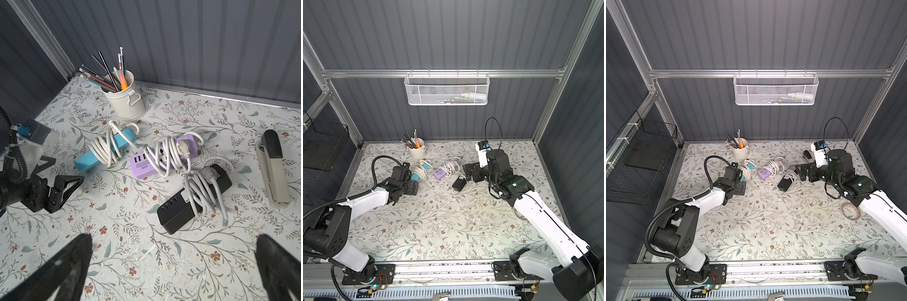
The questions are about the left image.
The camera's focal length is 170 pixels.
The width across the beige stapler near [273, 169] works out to 5 cm.
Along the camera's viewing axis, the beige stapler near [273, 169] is 34 cm out.
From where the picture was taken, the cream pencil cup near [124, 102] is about 45 cm away.
